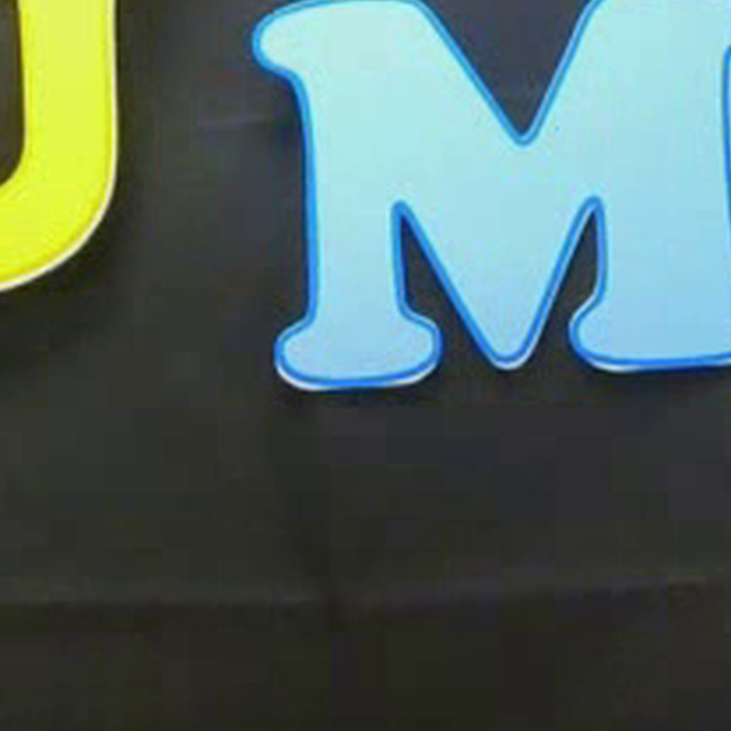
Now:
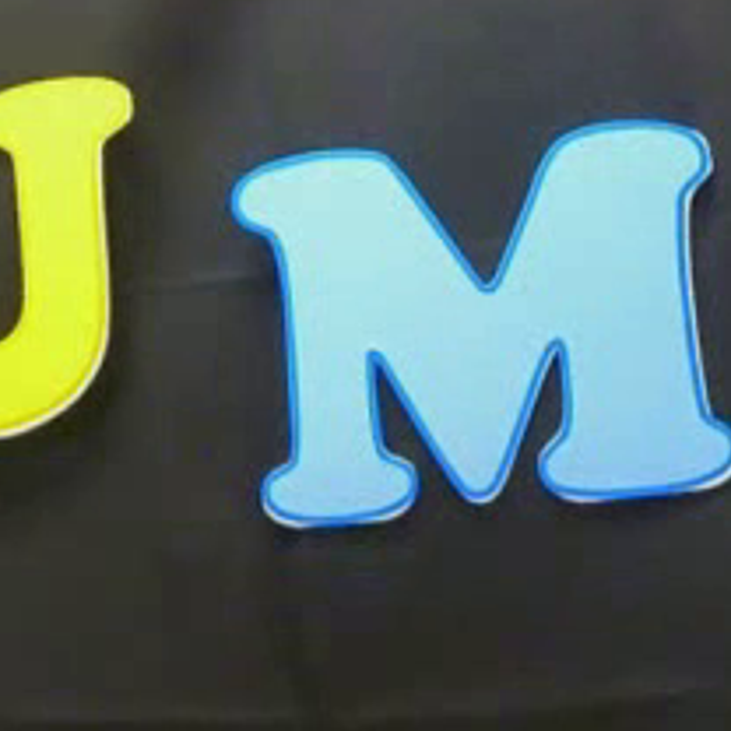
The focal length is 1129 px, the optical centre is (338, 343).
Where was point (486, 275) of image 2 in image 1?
[522, 127]
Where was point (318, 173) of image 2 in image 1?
[345, 15]
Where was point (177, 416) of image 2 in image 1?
[185, 269]
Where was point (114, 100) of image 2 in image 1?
out of view
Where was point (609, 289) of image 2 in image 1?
[651, 148]
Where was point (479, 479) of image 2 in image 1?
[507, 343]
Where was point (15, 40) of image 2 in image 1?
out of view
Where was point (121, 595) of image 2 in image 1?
[119, 464]
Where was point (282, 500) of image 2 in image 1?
[296, 361]
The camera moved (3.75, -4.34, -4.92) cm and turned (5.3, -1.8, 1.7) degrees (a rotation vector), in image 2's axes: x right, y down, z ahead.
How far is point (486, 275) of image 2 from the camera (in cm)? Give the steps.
Same point in image 1: (522, 127)
Lens distortion: too large to triangulate
Depth ≈ 79.6 cm
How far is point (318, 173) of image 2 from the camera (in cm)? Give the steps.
Same point in image 1: (345, 15)
Lens distortion: too large to triangulate
Depth ≈ 81.9 cm
